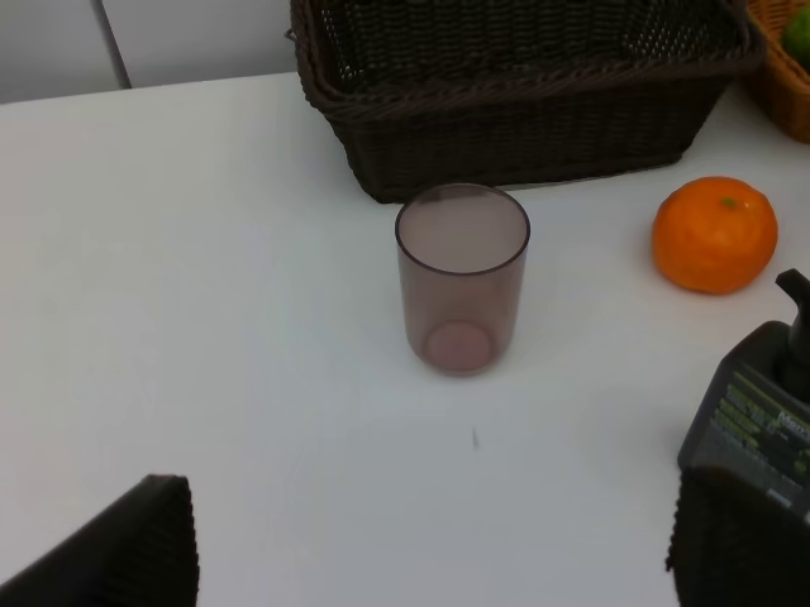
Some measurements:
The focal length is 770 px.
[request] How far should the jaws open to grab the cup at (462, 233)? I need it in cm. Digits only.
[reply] 6
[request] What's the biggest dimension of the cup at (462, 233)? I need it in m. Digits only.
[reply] 0.11
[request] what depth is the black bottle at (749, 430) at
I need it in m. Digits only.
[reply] 0.35
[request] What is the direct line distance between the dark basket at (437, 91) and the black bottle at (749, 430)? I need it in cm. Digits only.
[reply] 26
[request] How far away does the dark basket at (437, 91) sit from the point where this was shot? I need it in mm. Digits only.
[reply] 467
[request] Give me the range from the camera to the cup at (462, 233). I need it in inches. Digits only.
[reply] 17
